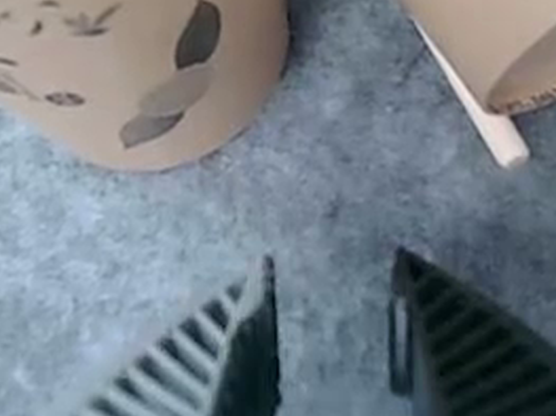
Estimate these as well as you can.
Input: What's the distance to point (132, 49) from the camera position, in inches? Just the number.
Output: 4.9
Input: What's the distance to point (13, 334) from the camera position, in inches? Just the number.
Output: 6.5
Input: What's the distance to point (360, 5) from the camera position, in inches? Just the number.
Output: 6.8
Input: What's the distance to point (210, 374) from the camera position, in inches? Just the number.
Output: 4.2
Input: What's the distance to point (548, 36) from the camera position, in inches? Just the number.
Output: 4.6
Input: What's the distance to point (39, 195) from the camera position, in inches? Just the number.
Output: 6.8
